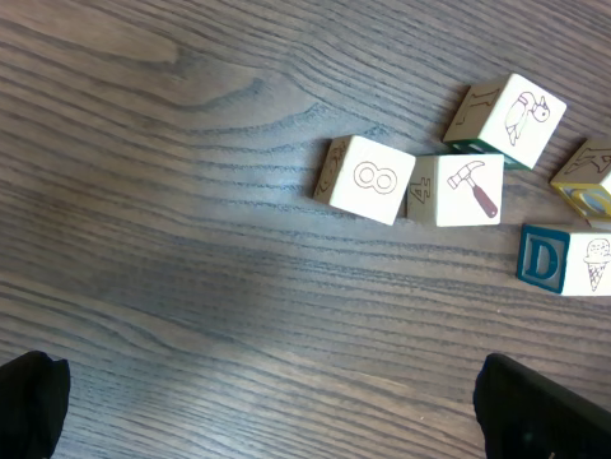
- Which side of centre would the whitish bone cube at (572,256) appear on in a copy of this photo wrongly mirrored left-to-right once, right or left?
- Left.
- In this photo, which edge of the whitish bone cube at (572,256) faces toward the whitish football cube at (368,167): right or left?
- Left.
